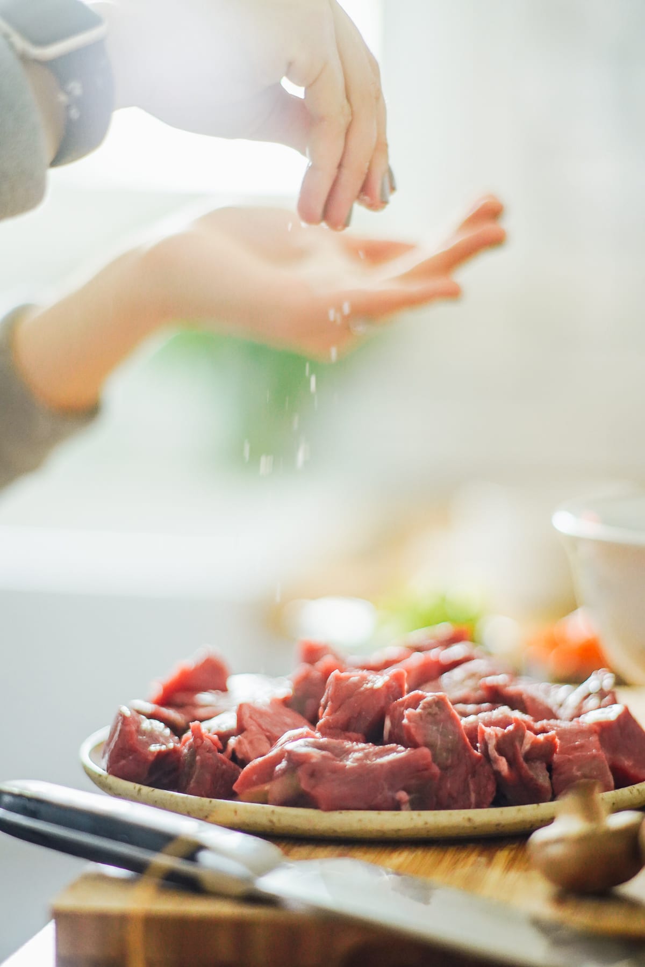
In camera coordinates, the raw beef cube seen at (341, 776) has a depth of 18.3 inches.
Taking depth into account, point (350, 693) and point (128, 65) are 11.5 inches apart.
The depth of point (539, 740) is 18.7 inches.
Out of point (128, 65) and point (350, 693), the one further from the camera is point (128, 65).
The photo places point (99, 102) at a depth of 23.4 inches.
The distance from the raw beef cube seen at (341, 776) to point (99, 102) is 12.1 inches.
